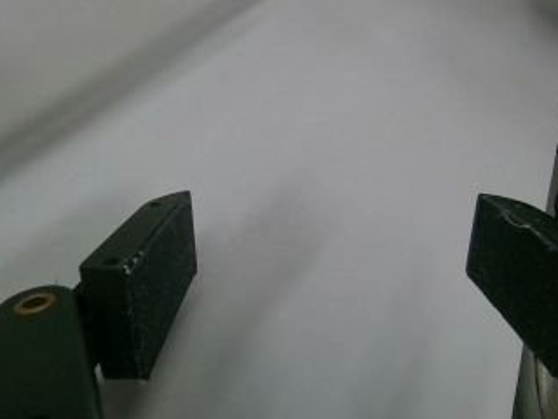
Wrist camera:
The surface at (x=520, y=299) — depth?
approximately 7.6 cm
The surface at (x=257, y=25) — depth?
approximately 17.8 cm
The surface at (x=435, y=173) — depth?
approximately 18.4 cm
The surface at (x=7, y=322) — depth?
approximately 5.7 cm
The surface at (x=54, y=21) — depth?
approximately 13.9 cm
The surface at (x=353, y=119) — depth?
approximately 17.6 cm
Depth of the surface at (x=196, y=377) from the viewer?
approximately 10.9 cm
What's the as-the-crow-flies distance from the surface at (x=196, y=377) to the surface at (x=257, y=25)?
approximately 15.2 cm
